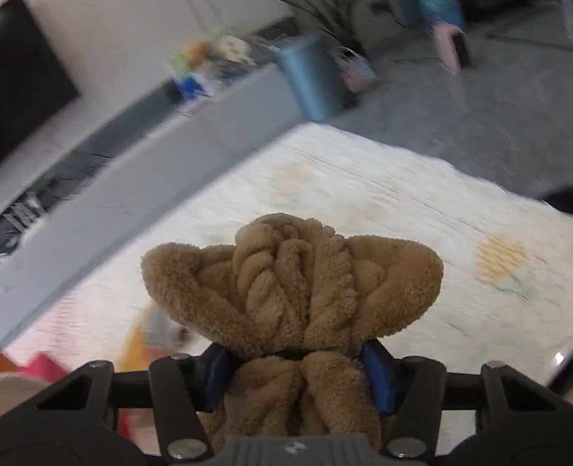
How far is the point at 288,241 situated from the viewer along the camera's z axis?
0.434ft

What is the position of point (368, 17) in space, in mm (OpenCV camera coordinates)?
(482, -1320, 1964)

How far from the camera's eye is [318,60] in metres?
1.501

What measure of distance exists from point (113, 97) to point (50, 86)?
0.339 m

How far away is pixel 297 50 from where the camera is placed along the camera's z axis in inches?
57.76

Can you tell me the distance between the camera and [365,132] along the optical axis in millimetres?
1413

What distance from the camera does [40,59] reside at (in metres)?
1.280

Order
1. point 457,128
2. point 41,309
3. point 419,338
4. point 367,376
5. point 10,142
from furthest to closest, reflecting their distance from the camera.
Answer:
point 41,309, point 10,142, point 457,128, point 419,338, point 367,376

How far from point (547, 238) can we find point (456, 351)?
0.448ft

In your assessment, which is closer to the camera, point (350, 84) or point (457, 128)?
point (457, 128)

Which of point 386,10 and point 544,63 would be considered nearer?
point 544,63

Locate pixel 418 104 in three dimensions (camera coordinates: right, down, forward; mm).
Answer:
(541, -539, 1417)

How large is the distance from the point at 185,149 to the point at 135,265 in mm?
1199

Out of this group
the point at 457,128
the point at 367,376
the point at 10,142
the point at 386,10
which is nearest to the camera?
the point at 367,376

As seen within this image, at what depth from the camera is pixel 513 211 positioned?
0.311 metres

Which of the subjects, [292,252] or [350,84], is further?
[350,84]

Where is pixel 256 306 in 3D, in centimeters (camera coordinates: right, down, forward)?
(-0.9, 2.3, 11.7)

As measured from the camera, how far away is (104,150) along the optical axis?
1.699 metres

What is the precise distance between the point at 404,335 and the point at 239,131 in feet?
5.167

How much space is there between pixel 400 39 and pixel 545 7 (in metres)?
1.302

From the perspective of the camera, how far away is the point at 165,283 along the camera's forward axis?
0.375ft

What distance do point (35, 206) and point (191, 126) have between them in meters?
0.898

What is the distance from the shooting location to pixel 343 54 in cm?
168.6
